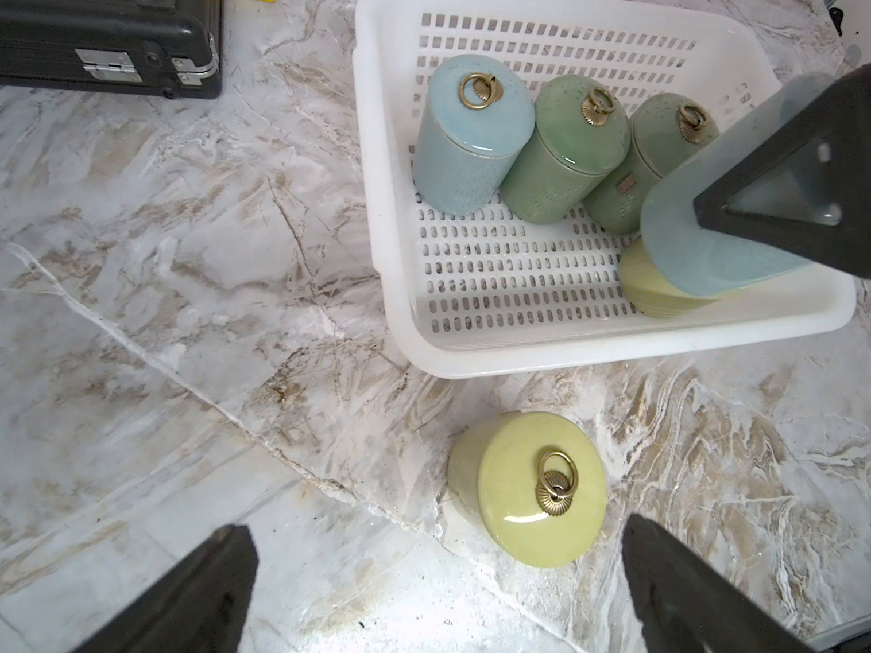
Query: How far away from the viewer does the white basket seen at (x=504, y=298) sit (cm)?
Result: 33.4 centimeters
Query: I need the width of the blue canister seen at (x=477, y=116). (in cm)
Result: 7.3 centimeters
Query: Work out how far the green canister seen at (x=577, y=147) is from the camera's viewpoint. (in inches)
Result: 10.8 inches
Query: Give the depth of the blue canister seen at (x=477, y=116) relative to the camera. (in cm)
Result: 25.7 centimeters
